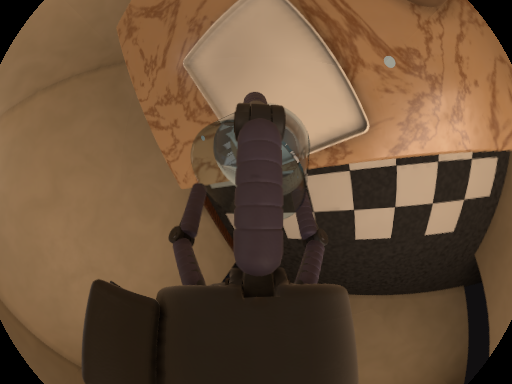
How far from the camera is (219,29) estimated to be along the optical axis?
26.9 centimetres

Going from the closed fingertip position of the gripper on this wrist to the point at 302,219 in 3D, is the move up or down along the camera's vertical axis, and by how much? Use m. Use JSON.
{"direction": "down", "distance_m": 0.038}

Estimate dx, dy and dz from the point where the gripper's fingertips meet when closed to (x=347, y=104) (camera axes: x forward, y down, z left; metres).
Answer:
(0.138, -0.150, -0.179)

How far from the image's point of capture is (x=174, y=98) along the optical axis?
0.45m

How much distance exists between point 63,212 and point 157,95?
1.29 metres

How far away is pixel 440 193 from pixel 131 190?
8.425ft

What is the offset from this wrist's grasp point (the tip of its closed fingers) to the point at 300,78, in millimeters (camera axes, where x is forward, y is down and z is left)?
(151, -206, -91)

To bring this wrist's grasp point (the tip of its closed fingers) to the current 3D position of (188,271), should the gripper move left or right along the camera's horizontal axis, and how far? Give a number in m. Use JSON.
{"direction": "left", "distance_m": 0.035}

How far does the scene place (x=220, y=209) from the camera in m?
2.03

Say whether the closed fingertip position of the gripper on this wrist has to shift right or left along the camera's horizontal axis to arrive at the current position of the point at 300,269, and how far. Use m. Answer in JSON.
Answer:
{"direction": "right", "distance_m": 0.032}

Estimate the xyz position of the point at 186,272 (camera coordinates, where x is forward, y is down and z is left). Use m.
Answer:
(0.087, 0.047, 0.040)

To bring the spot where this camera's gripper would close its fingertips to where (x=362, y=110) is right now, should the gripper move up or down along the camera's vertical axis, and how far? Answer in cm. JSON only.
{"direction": "up", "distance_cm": 13.0}

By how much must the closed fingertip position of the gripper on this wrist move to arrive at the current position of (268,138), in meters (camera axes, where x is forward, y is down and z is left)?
(-0.083, 0.002, -0.007)

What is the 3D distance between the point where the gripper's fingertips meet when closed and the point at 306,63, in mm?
281

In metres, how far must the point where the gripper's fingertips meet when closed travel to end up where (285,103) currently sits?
0.27

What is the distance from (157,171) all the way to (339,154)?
65.99 inches

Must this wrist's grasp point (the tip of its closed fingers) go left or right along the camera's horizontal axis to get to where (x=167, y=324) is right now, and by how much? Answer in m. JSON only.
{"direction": "left", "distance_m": 0.020}

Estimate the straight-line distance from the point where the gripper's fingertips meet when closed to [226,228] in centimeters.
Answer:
217.2

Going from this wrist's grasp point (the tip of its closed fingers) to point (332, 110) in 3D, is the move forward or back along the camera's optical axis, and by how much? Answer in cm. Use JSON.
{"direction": "forward", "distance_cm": 16.0}

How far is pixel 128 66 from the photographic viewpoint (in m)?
0.45
